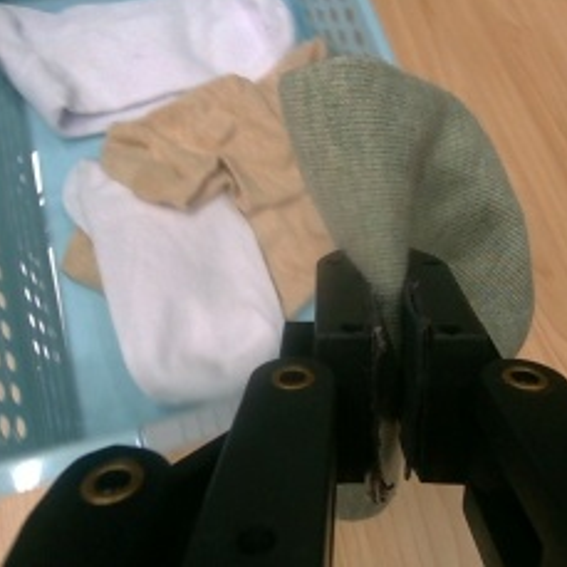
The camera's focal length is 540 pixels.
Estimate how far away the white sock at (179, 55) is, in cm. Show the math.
True size ≈ 16.3 cm
Edge pixels: (6, 74), (294, 43)
Size in pixels = √((294 - 6)² + (74 - 43)²) = 290 px
Depth = focal length × true size / size in pixels = 540 × 16.3 / 290 = 30.4 cm
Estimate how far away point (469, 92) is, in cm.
35.6
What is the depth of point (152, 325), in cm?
25.1
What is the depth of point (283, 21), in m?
0.331
